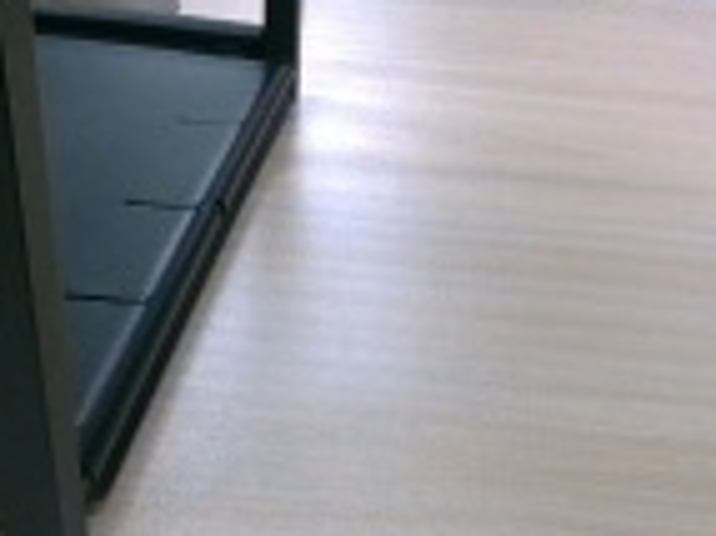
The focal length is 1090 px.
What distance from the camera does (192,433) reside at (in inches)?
6.42

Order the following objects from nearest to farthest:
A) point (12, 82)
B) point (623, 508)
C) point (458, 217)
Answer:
1. point (12, 82)
2. point (623, 508)
3. point (458, 217)

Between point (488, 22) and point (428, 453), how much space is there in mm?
198

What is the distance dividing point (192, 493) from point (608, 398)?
69 mm

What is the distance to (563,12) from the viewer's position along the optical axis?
34.4cm

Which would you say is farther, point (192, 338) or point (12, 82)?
point (192, 338)

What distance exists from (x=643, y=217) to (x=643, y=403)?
0.064 m

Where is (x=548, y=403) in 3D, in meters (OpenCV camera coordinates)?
(0.031, 0.022, 0.174)

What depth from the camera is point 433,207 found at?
0.228 meters

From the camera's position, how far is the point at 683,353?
188mm

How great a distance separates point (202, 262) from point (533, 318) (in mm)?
59

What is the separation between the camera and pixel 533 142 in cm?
25.9

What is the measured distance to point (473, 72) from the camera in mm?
295

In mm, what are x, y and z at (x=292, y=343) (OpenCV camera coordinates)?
(-11, 13, 185)

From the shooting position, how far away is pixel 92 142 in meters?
0.217

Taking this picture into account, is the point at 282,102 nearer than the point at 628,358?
No

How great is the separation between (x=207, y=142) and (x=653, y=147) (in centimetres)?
10.9

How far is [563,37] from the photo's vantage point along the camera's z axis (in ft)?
1.067

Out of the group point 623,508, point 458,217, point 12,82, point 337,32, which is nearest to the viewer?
point 12,82

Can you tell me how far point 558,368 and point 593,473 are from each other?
0.026 m

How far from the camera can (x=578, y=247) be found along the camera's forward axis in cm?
21.7

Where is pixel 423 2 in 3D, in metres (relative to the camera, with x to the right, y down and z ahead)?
(0.021, -0.083, 0.345)
